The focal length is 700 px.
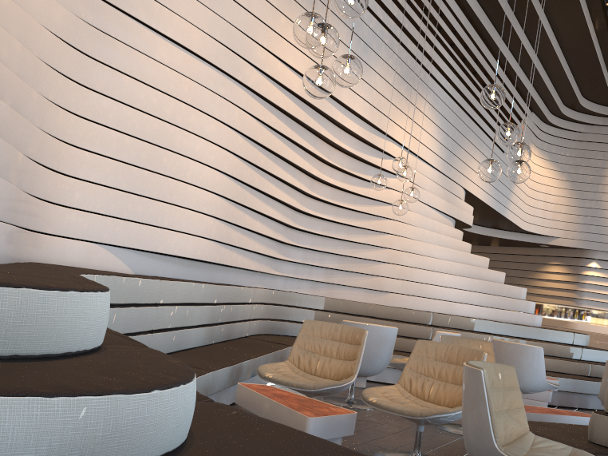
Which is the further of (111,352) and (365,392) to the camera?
(365,392)

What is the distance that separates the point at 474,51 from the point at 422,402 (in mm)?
7729

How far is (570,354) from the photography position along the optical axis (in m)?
9.25

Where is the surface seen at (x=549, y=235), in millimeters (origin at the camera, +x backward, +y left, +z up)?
(-15604, -5411, -169)

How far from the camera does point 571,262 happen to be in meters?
16.0

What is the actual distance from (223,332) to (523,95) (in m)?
9.61

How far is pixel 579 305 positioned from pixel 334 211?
32.8 ft

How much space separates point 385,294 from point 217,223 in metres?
3.65

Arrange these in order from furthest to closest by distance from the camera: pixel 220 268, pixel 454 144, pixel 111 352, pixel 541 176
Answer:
1. pixel 541 176
2. pixel 454 144
3. pixel 220 268
4. pixel 111 352

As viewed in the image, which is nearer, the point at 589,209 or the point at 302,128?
the point at 302,128

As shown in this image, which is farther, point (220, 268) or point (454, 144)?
point (454, 144)

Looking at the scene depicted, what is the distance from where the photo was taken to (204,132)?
5.33 metres

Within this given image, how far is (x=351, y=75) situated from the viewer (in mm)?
3720

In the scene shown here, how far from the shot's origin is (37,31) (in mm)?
3763

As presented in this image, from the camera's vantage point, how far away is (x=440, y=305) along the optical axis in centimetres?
909

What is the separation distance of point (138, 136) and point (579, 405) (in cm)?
649

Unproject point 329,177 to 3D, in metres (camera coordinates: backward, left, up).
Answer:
(-7.82, -0.28, 0.54)

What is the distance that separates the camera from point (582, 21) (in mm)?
11514

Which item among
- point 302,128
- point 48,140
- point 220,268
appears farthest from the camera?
point 302,128

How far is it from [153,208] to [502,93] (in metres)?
2.49

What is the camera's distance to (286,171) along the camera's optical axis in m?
6.89

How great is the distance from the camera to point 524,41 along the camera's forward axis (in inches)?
466

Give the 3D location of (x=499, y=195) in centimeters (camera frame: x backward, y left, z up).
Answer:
(-1307, -358, 59)
